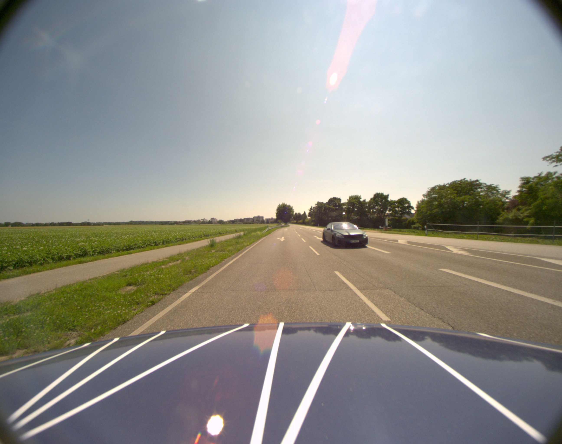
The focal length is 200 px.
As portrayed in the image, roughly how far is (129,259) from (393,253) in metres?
13.3

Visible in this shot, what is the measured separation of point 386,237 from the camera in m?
17.9

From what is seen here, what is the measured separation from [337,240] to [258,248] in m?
4.98

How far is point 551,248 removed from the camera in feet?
36.1

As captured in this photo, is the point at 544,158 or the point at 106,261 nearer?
the point at 106,261

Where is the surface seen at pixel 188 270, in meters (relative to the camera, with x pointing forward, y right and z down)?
(6.85, -3.24, 1.62)

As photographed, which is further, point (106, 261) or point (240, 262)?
point (106, 261)

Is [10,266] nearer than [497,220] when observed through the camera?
Yes

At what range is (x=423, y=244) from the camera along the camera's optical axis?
12.1 meters

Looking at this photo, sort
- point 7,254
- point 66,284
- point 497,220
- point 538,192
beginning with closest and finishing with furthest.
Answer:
point 66,284
point 7,254
point 538,192
point 497,220

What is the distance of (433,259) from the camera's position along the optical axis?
7.91 metres

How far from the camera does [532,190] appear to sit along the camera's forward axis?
111ft

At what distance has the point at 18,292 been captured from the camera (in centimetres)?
540

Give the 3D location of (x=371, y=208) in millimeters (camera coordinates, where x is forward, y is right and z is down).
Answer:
(79647, 36278, -6373)

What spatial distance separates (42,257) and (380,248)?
16735mm

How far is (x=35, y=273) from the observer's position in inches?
286

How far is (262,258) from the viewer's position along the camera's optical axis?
9297 millimetres

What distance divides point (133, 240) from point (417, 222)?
82.1 m

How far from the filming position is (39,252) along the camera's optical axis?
30.9 ft

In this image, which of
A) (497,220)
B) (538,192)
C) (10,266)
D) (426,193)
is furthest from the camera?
(426,193)

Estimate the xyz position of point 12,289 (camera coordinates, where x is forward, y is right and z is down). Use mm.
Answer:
(5699, -7796, 1885)

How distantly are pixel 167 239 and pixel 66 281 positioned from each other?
1188 centimetres

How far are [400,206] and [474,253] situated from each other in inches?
3194
